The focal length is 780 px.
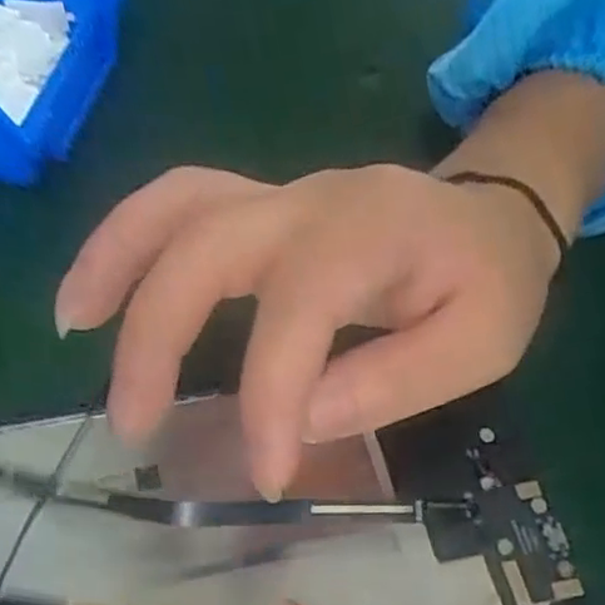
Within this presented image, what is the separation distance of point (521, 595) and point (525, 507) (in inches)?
1.10

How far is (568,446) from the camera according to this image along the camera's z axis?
13.06 inches

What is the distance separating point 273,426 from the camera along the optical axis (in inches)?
6.75

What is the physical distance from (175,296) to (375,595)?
0.109 metres

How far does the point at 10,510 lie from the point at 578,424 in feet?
0.757

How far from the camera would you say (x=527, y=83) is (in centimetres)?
30.6

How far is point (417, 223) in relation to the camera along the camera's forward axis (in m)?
0.209

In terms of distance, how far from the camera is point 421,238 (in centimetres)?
20.5

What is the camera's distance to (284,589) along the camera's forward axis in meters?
0.221

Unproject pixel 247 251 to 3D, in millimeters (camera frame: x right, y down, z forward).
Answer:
(-14, -12, 191)

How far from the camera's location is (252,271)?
19.0 centimetres

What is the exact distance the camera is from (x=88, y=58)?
350 millimetres

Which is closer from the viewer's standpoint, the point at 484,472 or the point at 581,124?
the point at 484,472

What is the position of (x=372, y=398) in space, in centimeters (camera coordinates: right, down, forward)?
(1.7, 2.4, 19.1)

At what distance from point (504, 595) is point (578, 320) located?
155 millimetres

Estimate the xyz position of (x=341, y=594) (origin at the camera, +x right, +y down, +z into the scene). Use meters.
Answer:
(0.012, 0.086, 0.224)

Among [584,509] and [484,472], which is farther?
[584,509]

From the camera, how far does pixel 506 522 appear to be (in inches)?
9.46

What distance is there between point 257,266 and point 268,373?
0.031 meters

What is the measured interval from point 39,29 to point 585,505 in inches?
12.36
